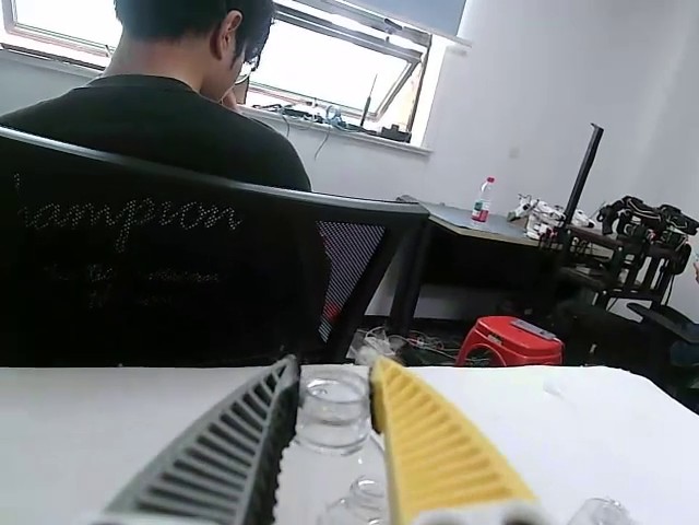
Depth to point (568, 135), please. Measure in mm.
About 2337 millimeters
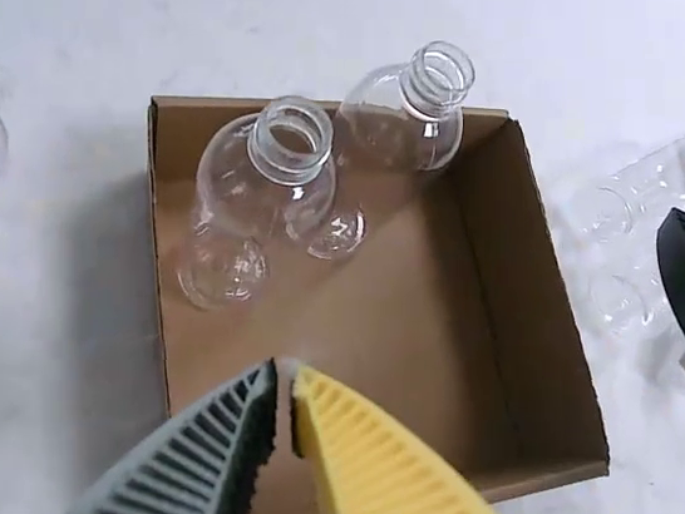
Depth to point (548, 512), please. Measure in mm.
About 272 millimeters
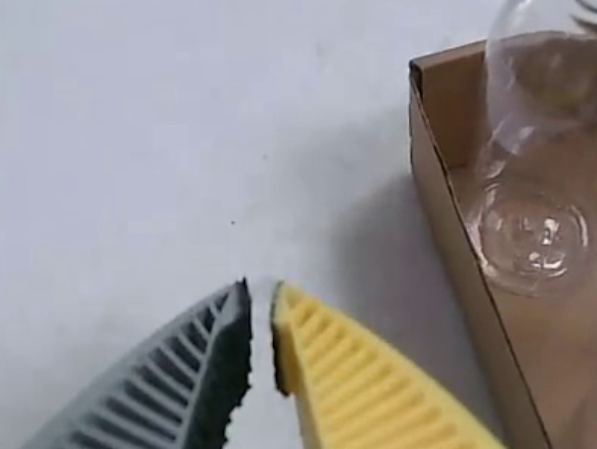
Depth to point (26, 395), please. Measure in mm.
About 217 millimeters
